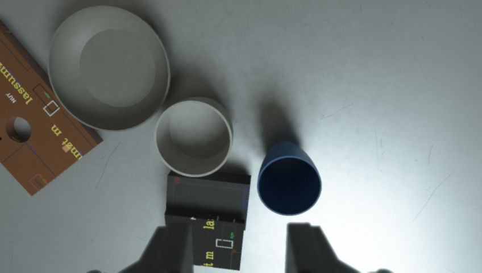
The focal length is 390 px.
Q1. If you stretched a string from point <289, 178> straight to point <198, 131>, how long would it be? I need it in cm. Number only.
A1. 11.8

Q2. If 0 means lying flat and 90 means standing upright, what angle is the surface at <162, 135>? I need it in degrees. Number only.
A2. 86

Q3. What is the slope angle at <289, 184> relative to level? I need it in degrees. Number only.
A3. 81

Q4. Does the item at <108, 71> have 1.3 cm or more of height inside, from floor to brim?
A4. Yep.

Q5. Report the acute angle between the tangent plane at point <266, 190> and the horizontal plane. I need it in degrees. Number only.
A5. 85

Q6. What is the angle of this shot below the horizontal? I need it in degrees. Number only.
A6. 74

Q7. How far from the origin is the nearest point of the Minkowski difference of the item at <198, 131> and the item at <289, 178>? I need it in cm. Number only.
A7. 3.5

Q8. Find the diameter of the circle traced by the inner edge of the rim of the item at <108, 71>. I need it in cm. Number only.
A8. 12.7

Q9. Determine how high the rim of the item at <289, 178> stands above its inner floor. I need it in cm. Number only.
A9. 7.4

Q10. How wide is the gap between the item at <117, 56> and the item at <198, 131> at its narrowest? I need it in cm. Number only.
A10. 0.7

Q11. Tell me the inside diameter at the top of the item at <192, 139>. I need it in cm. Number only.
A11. 7.7

